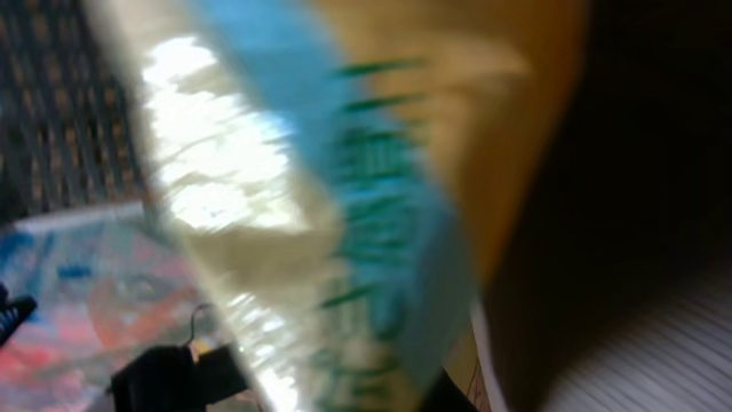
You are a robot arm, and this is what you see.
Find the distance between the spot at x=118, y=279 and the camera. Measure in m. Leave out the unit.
0.922
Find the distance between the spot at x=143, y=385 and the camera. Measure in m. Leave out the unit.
0.420
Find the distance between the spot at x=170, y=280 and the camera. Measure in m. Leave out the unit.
0.976
